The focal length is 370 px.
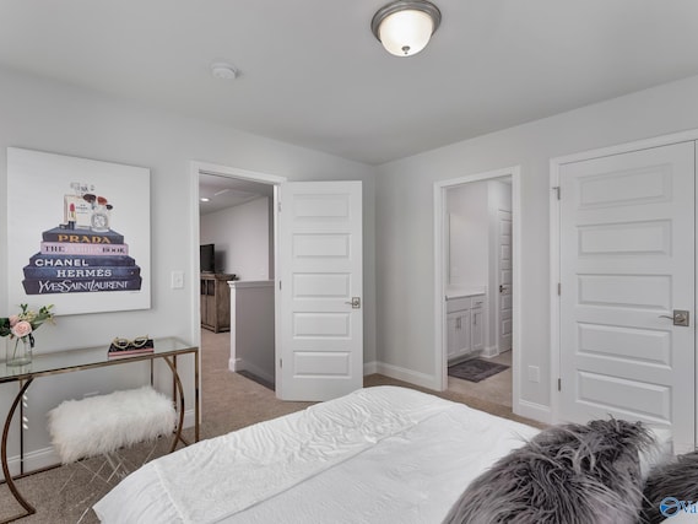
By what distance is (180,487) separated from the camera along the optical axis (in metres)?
1.08

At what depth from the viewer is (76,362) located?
2.04m

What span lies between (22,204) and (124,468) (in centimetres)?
172

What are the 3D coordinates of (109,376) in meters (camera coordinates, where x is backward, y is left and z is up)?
(-2.52, 1.67, -0.80)

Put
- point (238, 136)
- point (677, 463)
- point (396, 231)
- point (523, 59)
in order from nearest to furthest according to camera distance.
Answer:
point (677, 463) → point (523, 59) → point (238, 136) → point (396, 231)

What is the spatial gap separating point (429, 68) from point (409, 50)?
1.72 feet

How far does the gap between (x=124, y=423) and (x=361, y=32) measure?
2371mm

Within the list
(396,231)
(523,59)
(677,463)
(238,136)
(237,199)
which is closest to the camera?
(677,463)

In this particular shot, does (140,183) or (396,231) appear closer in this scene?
(140,183)

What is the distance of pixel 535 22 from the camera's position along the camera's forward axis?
1798 millimetres

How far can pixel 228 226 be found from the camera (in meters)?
7.52

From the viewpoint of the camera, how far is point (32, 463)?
2.23 meters

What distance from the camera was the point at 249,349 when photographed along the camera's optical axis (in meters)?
4.51

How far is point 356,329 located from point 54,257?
2401mm

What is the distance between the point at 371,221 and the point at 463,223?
1792mm

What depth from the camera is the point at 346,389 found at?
138 inches

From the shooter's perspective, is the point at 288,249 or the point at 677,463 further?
the point at 288,249

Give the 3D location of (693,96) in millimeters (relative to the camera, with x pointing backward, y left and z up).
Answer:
(-2347, -2173, 1044)

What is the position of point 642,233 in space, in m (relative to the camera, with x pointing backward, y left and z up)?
(-2.53, -2.00, 0.19)

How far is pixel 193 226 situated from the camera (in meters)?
2.89

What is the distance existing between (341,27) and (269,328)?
3.54 m

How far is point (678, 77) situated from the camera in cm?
236
